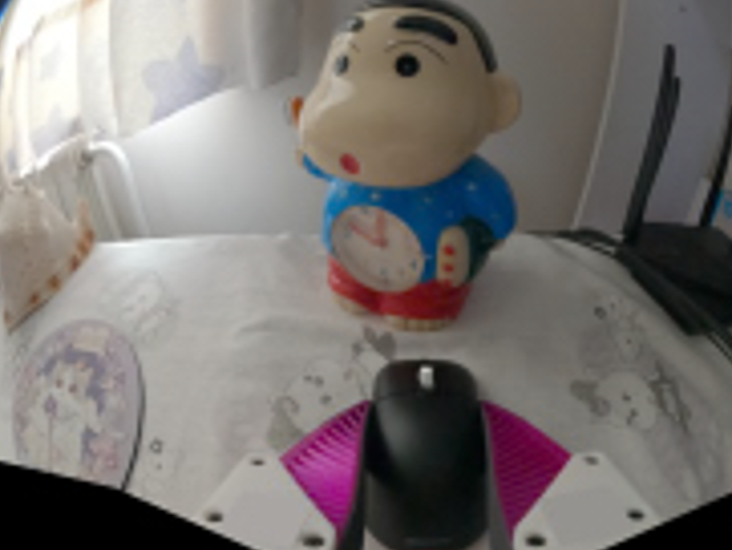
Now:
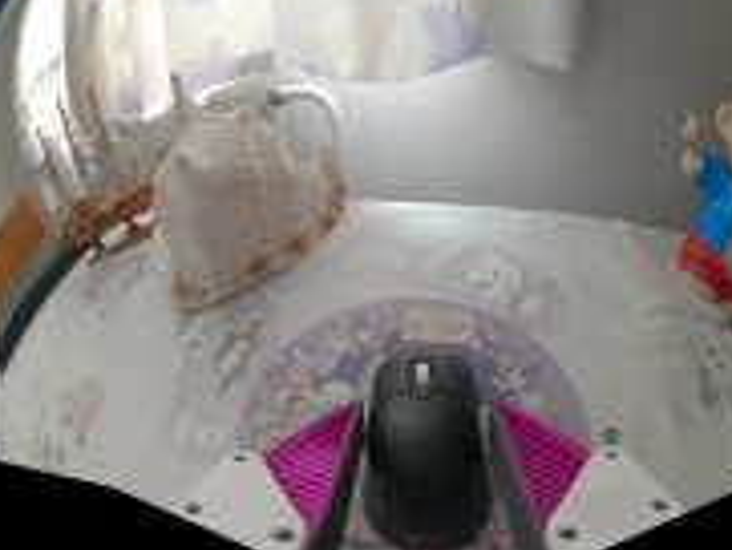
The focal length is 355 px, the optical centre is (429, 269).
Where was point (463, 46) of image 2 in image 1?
[190, 88]
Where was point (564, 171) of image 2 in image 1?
[319, 189]
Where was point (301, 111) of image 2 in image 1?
[105, 164]
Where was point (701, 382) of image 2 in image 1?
[277, 415]
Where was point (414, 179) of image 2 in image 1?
[195, 214]
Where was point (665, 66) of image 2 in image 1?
hidden
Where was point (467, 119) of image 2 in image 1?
[224, 151]
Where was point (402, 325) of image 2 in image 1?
[75, 338]
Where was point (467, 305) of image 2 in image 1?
[112, 324]
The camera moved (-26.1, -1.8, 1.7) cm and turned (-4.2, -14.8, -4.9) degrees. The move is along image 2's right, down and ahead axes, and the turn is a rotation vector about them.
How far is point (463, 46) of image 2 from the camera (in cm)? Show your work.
Match in image 1: (190, 88)
Lens distortion: too large to triangulate
Depth by eye ≈ 40.4 cm
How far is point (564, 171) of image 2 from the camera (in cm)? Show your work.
Match in image 1: (319, 189)
Lens distortion: too large to triangulate
Depth by eye ≈ 57.8 cm
